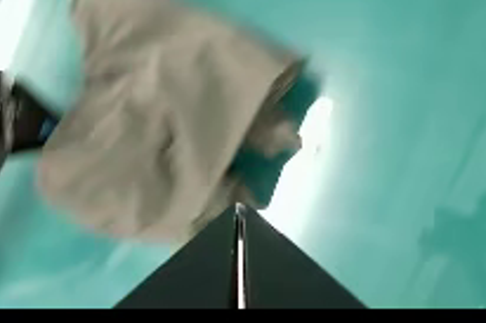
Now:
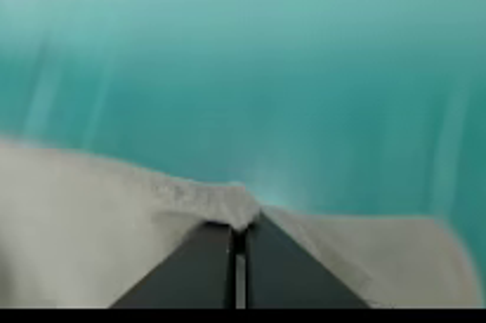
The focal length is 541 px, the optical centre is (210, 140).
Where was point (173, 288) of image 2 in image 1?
on the gripper
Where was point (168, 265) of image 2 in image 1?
on the gripper
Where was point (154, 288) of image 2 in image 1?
on the gripper
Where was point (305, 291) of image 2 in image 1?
on the gripper
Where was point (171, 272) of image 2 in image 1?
on the gripper
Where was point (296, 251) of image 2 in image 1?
on the gripper
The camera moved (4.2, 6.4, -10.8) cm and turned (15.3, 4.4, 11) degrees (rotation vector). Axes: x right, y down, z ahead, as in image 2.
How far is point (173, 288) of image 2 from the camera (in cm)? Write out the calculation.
In image 1: it moves with the camera, so can't triangulate
Depth by eye ~ 11.2 cm
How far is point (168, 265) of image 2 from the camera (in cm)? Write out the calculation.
In image 1: it moves with the camera, so can't triangulate
Depth by eye ~ 12.2 cm
